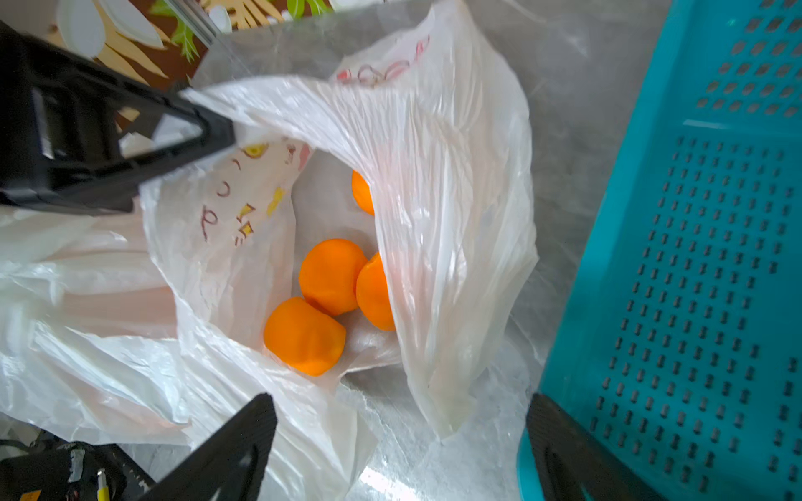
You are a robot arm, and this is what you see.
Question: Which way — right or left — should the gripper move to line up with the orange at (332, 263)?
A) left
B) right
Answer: A

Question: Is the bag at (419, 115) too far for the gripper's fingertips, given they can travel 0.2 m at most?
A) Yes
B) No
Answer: B

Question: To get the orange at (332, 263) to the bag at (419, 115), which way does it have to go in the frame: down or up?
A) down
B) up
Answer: B

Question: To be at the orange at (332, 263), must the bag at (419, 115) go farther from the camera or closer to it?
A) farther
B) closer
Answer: A

